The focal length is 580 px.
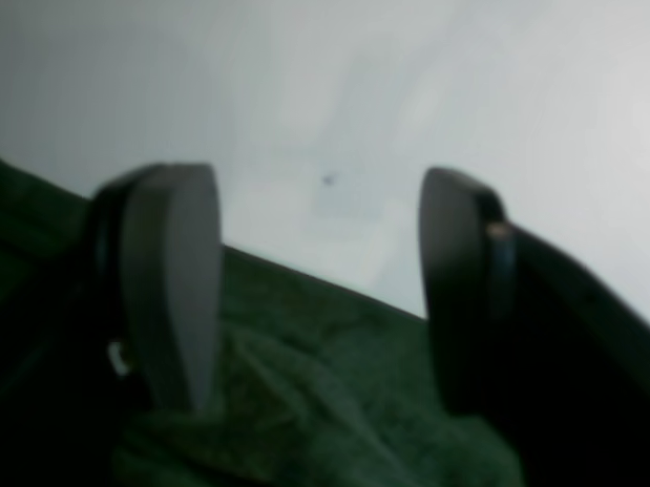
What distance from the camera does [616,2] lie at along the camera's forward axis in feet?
0.855

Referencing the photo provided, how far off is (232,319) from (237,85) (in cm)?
11.7

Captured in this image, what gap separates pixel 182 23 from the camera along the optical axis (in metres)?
0.297

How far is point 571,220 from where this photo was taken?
0.758 ft

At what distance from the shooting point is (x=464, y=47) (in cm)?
26.4

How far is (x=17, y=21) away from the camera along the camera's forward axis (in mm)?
319

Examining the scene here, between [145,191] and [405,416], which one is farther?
[405,416]

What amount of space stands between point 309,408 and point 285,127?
127 millimetres

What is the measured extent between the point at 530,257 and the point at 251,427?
151 mm

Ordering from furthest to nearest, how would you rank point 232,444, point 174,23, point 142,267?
point 174,23 → point 232,444 → point 142,267

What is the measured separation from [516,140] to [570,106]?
28 millimetres

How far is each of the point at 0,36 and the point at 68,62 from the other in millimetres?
52

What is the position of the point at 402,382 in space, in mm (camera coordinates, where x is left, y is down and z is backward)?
(-29, 52, -214)

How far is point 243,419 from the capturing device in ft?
0.690

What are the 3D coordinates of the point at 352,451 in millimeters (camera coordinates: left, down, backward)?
(-9, 73, -201)

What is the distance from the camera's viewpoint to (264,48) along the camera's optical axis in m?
0.282

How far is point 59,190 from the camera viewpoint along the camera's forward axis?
0.268 meters

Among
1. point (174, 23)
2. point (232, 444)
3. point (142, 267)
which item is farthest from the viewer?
point (174, 23)

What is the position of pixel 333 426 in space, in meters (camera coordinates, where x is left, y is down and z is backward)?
(-0.003, 0.066, -0.206)

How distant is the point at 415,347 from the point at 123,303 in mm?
155

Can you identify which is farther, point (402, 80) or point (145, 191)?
point (402, 80)

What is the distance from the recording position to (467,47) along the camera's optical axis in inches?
10.39
